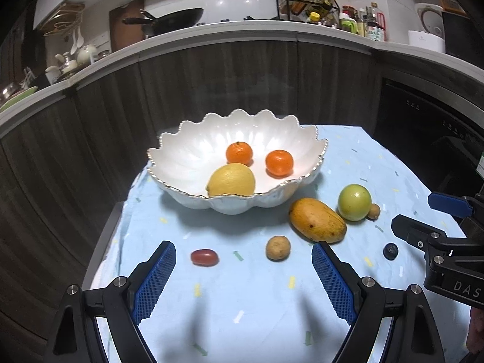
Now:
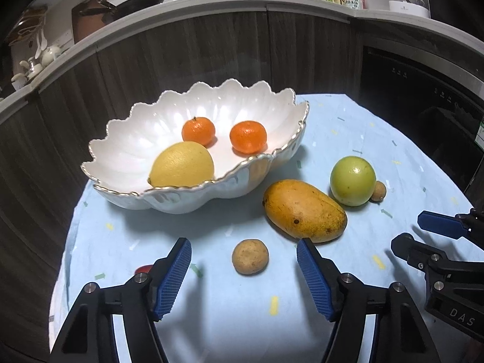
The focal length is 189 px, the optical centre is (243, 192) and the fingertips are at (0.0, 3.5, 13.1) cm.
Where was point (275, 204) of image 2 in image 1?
[297, 213]
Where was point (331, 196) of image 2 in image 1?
[337, 212]
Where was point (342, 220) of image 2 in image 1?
[342, 228]
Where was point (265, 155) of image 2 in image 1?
[295, 180]
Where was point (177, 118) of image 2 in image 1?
[219, 138]
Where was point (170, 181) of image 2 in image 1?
[227, 191]
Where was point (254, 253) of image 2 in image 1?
[282, 244]
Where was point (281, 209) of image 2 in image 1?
[301, 217]
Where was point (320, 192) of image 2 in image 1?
[329, 208]
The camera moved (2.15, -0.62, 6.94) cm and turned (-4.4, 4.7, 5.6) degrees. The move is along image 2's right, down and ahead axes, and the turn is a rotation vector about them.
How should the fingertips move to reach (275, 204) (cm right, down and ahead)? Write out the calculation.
Same point in image 1: (297, 213)
Lens distortion: too large to triangulate
Depth ≈ 14.9 cm
Right of the camera = (x - centre x) × depth / focal length = (275 - 243) × 14.9 / 189 = 2.5 cm
Down from the camera = (y - centre y) × depth / focal length = (204 - 192) × 14.9 / 189 = 0.9 cm
From the fingertips = (right, down, depth) - fingertips = (2.5, 0.9, 14.9) - (0.0, 3.5, 13.1) = (2.5, -2.6, 1.8) cm
Would closing now pinch that exact spot? no
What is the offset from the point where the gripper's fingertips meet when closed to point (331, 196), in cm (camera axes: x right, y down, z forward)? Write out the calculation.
Same point in image 1: (337, 212)
Lens distortion: too large to triangulate
Depth ≈ 18.3 cm
Right of the camera ≈ 9.2 cm
Down from the camera ≈ 0.5 cm
From the fingertips = (right, down, depth) - fingertips = (9.2, 0.5, 18.3) - (0.0, 3.5, 13.1) = (9.2, -3.0, 5.2) cm
Would closing now pinch that exact spot? no
